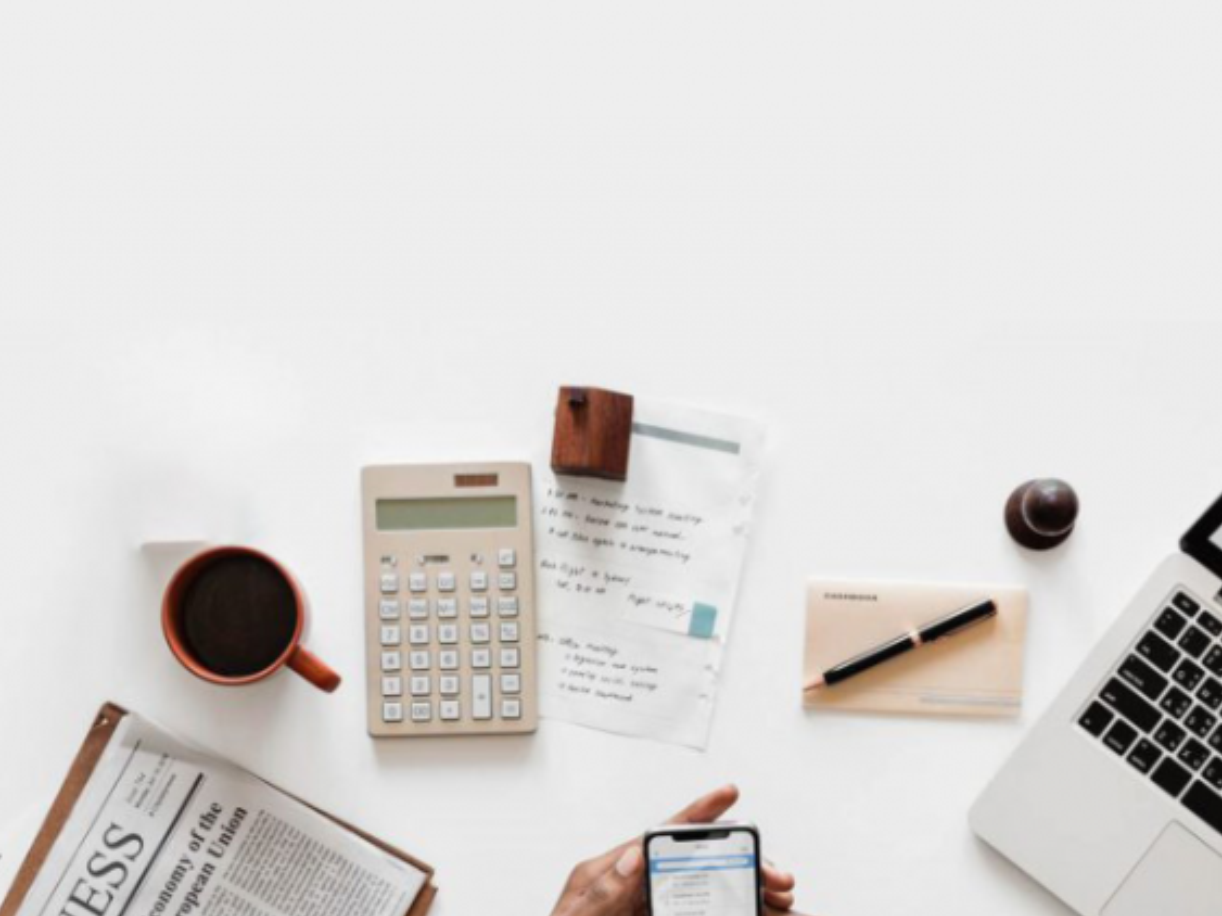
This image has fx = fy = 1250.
In reality, between the handwritten note paper and the beige notebook, the bigger object is the handwritten note paper.
From the lens, the calculator is about 80.0 centimeters away.
The longest side of the calculator is approximately 17.3 centimeters.
The physical width of the calculator comes out to 10.8 centimeters.
Measured across, the handwritten note paper comes to 13.3 centimeters.
In the real scene, the handwritten note paper @ (645, 576) and the beige notebook @ (923, 669) are separated by 19.1 centimeters, point to point.
